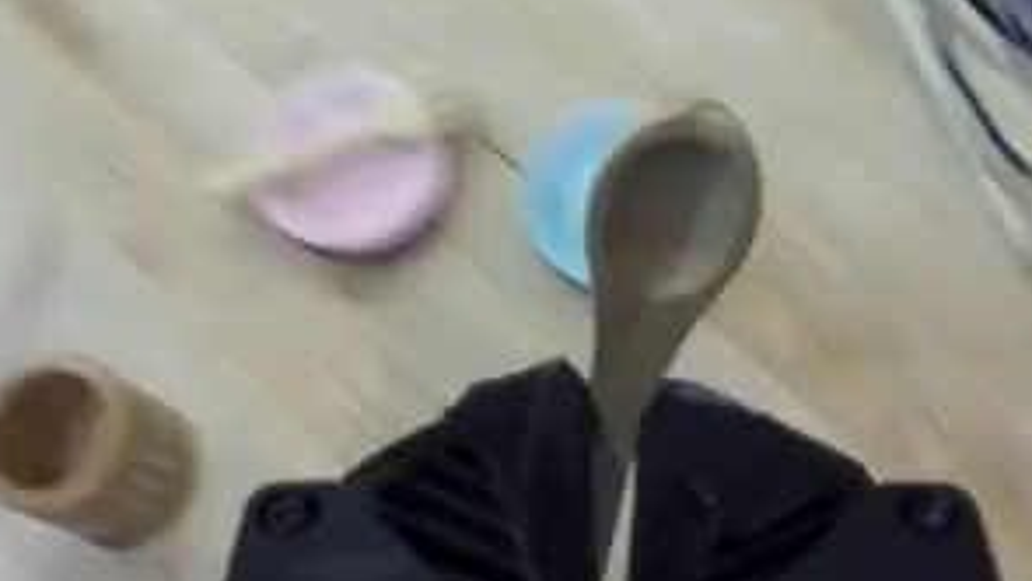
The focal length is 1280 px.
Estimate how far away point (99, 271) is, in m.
0.53
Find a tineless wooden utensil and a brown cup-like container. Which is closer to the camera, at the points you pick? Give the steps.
Tineless wooden utensil: pixel (673, 232), depth: about 18.8 cm
Brown cup-like container: pixel (89, 446), depth: about 49.4 cm
Depths: 18.8 < 49.4
Answer: tineless wooden utensil
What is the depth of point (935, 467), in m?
0.48
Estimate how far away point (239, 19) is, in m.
0.56
